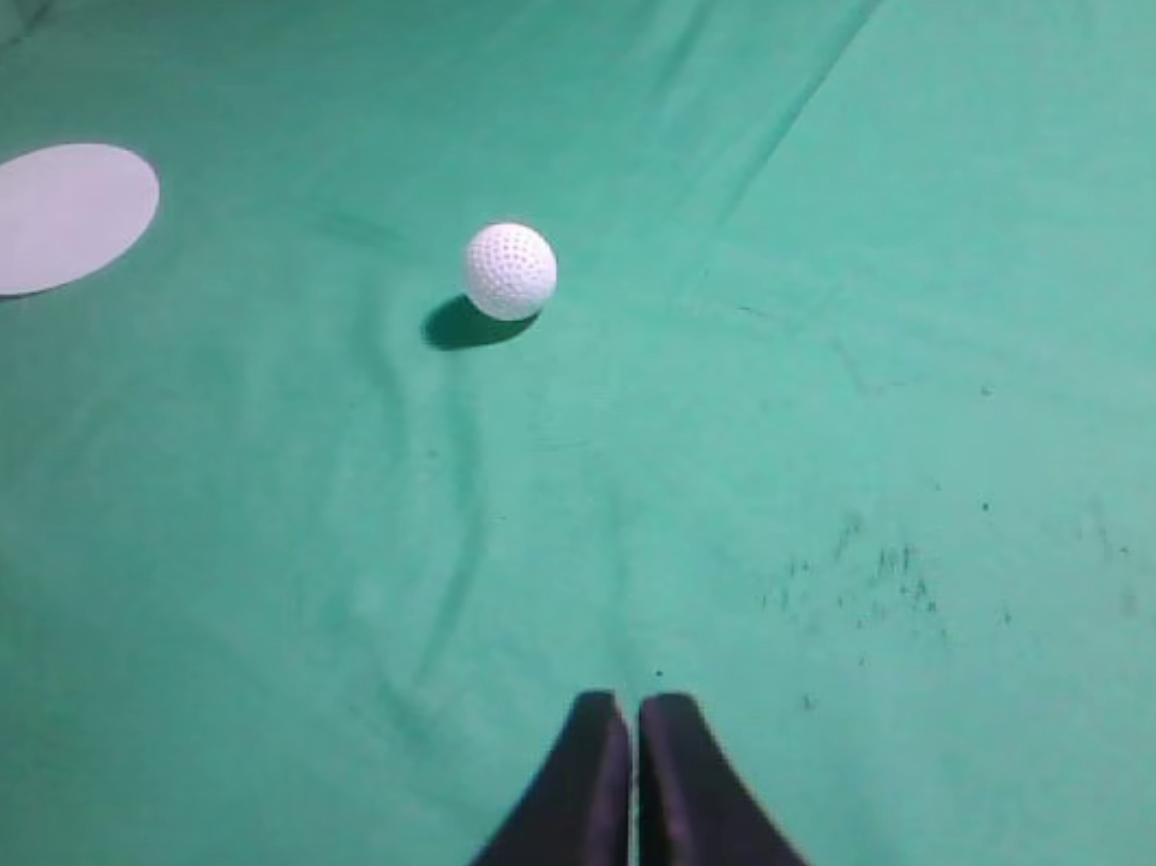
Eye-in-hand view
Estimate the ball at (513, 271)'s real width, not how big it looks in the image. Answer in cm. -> About 3.8 cm across.
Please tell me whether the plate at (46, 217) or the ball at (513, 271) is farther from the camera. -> The plate is further.
